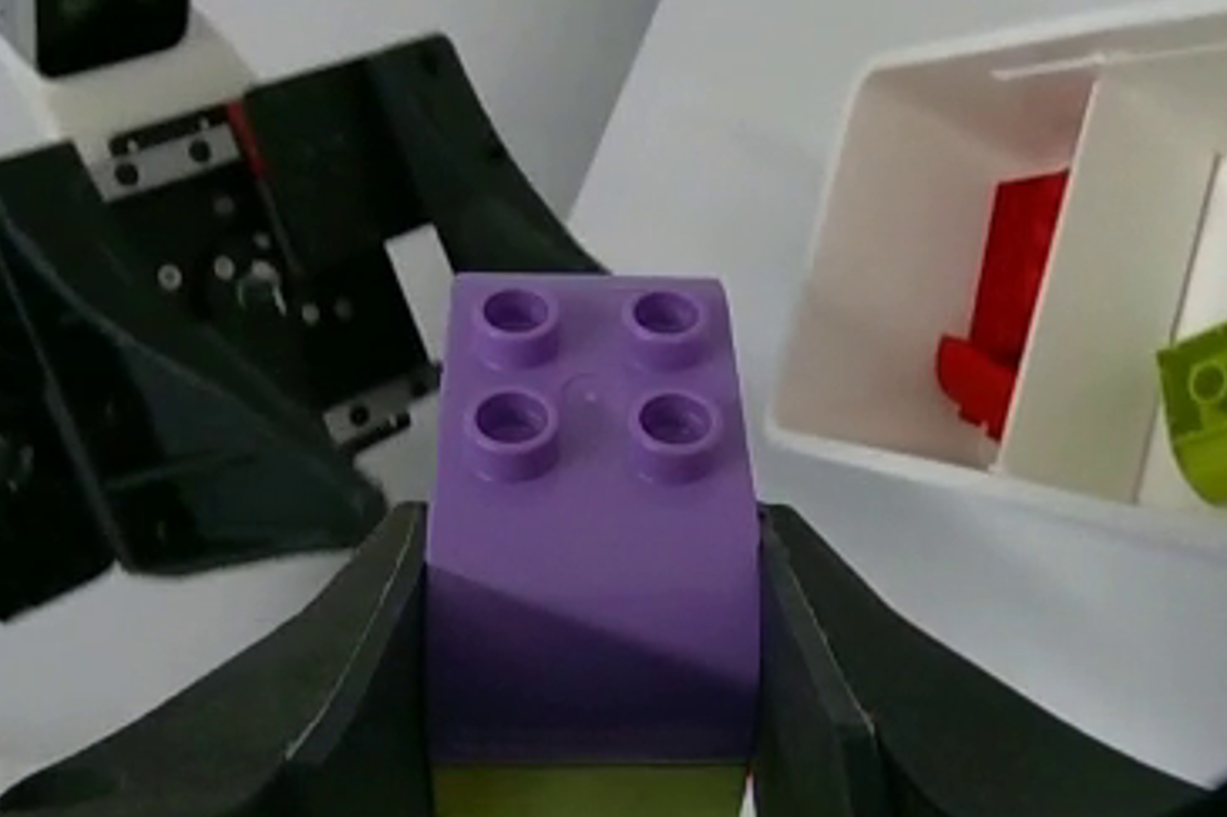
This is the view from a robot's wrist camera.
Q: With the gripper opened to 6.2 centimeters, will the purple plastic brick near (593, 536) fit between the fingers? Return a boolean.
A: True
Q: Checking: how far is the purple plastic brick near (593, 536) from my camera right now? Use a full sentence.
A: The camera sees the purple plastic brick near (593, 536) at a depth of 12.3 centimeters.
